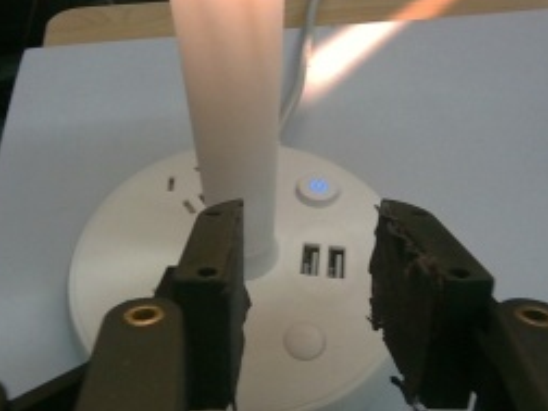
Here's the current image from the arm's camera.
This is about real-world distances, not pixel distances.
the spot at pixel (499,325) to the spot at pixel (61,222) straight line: 18.8 centimetres
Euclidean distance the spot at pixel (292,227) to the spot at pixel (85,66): 19.6 centimetres
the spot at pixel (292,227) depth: 16.8 centimetres
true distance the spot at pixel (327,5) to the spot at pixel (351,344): 30.2 centimetres
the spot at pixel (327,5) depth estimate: 36.9 centimetres
